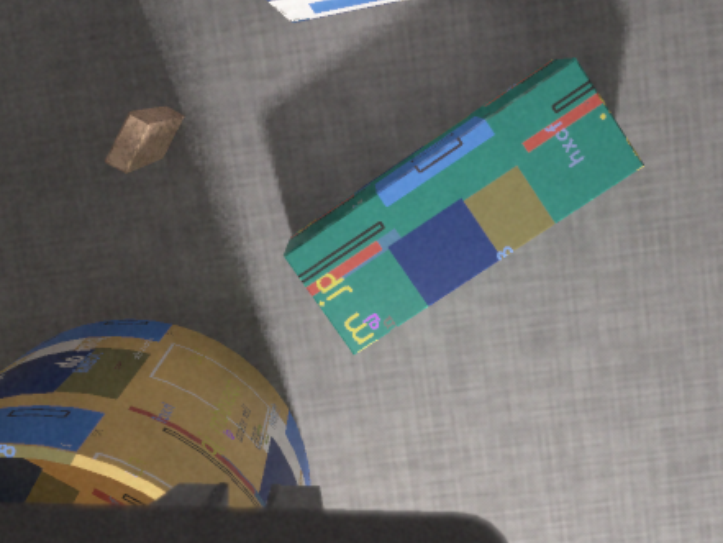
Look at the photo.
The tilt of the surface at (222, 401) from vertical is 1°.
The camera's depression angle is 77°.
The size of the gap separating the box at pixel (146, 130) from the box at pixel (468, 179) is 6.1 centimeters.
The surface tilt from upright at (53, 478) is 90°.
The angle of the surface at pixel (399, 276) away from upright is 90°.
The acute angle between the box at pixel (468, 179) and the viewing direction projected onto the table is 58°.
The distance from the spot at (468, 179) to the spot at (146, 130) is 11.3 centimeters.
